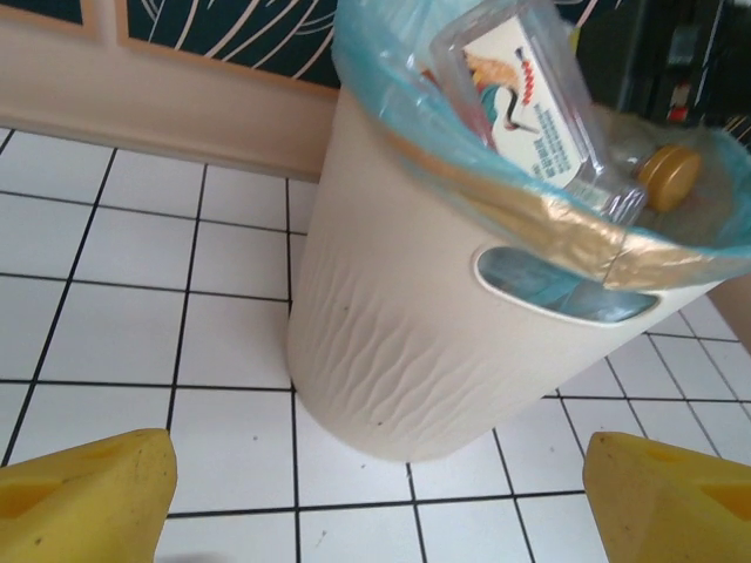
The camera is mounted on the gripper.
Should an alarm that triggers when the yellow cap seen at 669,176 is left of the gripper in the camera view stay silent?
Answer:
Yes.
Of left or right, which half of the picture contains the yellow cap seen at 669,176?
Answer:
Right.
